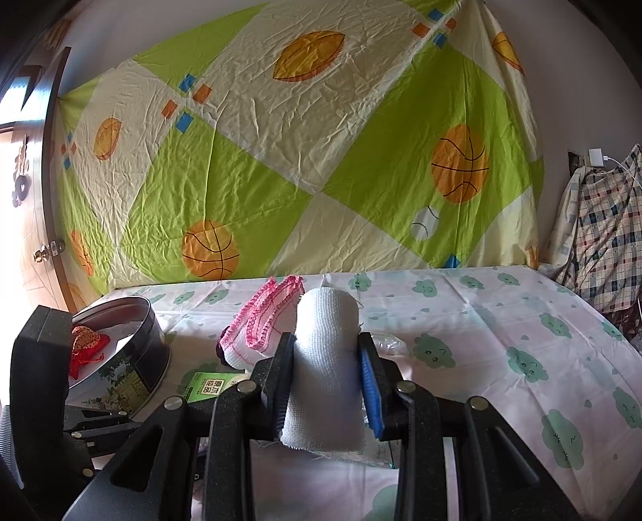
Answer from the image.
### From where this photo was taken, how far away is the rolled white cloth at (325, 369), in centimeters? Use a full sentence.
The z-distance from the camera to the rolled white cloth at (325, 369) is 10 cm.

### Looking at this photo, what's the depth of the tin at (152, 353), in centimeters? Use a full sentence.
The tin at (152, 353) lies at roughly 23 cm from the camera.

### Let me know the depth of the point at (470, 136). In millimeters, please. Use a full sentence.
The point at (470, 136) has a depth from the camera of 368 mm.

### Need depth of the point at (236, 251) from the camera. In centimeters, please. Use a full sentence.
In this image, the depth of the point at (236, 251) is roughly 50 cm.

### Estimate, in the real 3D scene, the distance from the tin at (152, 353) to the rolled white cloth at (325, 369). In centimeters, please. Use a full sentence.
The real-world distance between the tin at (152, 353) and the rolled white cloth at (325, 369) is approximately 25 cm.

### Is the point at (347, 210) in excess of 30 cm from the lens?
yes

